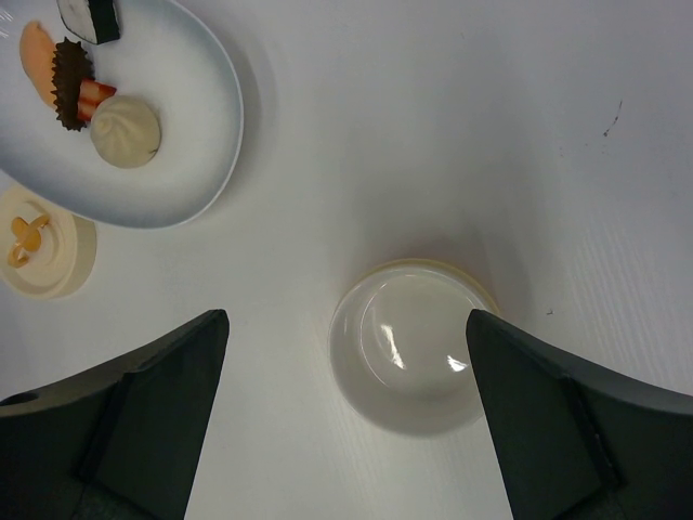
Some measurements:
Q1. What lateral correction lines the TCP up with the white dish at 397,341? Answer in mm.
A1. right by 37 mm

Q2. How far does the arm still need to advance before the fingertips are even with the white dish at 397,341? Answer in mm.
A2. approximately 77 mm

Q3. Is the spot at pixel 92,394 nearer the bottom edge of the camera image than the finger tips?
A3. yes

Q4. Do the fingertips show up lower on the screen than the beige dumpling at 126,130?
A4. yes

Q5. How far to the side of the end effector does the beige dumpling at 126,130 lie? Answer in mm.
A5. left by 179 mm

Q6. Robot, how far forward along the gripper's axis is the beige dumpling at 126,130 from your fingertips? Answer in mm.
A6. approximately 221 mm

